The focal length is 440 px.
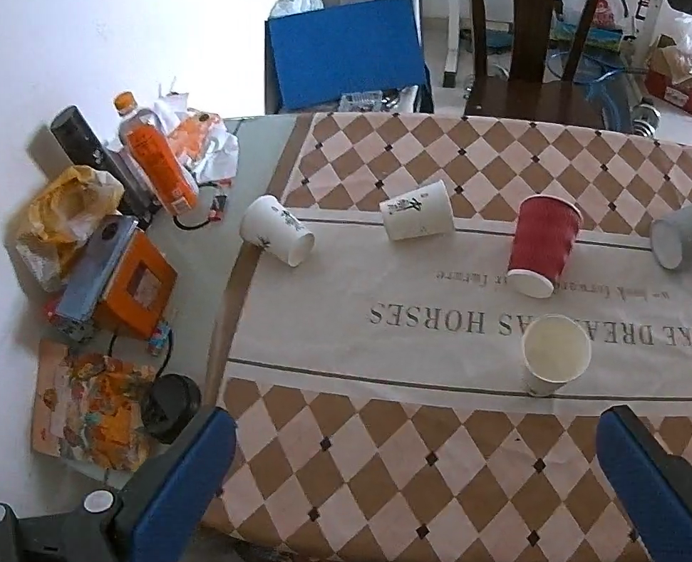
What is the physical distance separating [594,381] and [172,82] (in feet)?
2.98

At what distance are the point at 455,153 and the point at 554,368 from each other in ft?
1.31

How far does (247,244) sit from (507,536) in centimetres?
51.8

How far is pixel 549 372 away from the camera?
41.4 centimetres

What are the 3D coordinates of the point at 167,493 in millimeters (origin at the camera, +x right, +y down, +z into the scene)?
(-40, 45, 81)

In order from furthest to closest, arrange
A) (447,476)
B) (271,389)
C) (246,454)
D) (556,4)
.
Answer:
(556,4) > (271,389) > (246,454) > (447,476)

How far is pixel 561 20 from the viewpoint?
166.0 cm

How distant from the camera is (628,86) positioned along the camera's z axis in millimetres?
1594

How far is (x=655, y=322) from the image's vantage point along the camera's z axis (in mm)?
472

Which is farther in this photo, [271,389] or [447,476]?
[271,389]

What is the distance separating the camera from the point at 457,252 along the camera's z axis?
580mm

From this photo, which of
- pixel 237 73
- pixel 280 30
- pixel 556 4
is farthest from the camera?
pixel 556 4

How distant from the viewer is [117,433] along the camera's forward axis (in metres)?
0.49

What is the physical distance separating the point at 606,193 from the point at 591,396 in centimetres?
33.4

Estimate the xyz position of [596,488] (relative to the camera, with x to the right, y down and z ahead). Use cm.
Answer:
(27.2, 23.7, 39.1)

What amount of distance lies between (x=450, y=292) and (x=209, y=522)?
1.388 ft

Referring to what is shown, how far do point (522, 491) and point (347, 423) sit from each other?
0.21 meters

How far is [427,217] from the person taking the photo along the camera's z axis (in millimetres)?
554

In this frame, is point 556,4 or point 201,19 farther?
point 556,4

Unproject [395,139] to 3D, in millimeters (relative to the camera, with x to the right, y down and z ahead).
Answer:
(79, -239, 712)

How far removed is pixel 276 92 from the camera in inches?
49.30

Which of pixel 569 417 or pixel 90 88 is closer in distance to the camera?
pixel 569 417

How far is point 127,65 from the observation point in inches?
25.64
